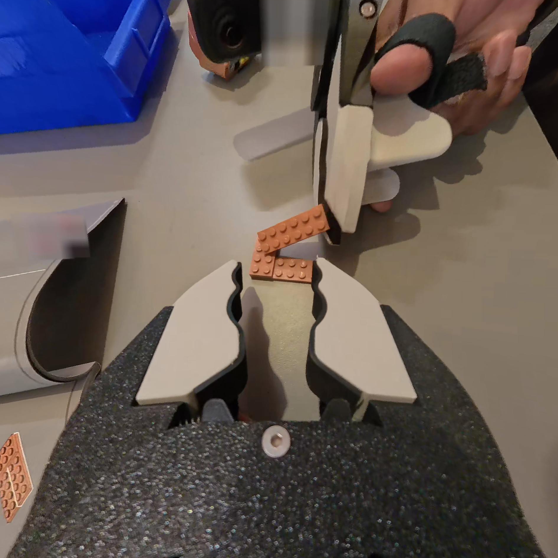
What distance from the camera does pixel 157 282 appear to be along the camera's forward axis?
0.175 metres

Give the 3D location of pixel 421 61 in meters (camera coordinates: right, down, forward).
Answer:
(0.061, -0.094, 0.102)

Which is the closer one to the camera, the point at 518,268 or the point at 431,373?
the point at 431,373

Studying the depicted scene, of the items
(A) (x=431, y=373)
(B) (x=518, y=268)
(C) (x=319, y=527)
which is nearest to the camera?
(C) (x=319, y=527)

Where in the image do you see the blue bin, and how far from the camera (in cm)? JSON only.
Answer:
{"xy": [72, 64], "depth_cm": 19.4}

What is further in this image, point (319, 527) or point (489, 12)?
point (489, 12)

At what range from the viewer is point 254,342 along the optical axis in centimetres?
15.1

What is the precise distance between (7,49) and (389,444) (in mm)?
347

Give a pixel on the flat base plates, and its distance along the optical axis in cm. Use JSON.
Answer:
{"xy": [280, 268], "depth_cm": 16.5}

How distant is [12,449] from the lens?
132 mm

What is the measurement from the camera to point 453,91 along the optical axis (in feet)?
0.397

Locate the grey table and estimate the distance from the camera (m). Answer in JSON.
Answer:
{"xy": [454, 302], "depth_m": 0.146}

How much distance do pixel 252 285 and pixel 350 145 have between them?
0.332ft

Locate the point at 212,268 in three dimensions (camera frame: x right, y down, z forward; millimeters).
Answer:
(-50, -8, 175)

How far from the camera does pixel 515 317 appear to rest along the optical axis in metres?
0.139

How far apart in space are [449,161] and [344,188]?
0.431 ft

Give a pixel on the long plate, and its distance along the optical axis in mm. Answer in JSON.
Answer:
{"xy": [294, 230], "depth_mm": 149}

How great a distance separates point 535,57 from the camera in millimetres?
199

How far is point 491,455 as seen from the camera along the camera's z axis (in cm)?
5.1

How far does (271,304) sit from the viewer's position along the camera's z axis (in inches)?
6.28

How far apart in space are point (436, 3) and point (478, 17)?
0.118ft
